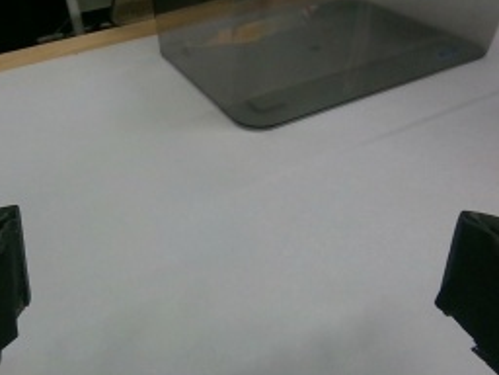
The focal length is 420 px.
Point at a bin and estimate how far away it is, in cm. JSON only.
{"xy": [338, 41], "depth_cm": 25.6}
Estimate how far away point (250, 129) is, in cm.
27.8
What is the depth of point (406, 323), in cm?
17.1
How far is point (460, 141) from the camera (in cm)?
25.4
